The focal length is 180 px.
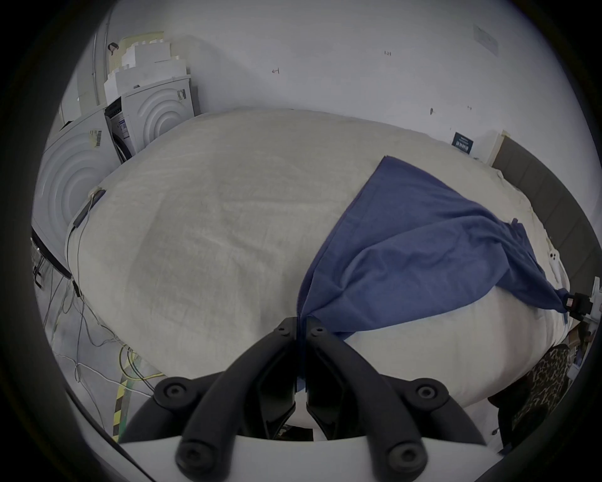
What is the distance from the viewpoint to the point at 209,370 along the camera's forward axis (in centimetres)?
11.9

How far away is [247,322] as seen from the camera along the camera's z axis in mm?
154

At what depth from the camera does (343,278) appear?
0.585ft

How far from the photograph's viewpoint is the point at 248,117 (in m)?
0.659

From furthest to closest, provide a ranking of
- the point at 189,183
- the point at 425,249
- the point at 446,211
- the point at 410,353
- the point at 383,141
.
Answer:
the point at 383,141 > the point at 189,183 > the point at 446,211 > the point at 425,249 > the point at 410,353

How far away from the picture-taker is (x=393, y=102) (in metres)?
0.748

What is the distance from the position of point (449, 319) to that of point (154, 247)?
40.8 cm

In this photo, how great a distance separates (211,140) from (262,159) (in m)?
0.268

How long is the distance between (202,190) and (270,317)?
0.259 meters

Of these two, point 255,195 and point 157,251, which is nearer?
point 157,251

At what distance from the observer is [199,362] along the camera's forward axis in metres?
0.123

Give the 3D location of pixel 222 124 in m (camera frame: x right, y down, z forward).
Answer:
(-0.338, -0.500, 0.601)

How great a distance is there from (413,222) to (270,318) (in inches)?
9.45

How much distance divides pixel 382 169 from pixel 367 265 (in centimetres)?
25.9

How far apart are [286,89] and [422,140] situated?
84.2cm

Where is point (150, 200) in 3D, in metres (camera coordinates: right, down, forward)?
(-0.309, -0.085, 0.273)

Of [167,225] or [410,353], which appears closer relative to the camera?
[410,353]

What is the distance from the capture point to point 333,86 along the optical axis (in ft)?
2.534

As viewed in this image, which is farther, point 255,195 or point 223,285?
point 255,195

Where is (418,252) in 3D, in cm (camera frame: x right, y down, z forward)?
(14.7, 1.4, 19.2)

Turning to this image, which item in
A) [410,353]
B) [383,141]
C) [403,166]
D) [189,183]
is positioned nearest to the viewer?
[410,353]

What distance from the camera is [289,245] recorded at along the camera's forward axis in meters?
0.215

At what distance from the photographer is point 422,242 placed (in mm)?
207
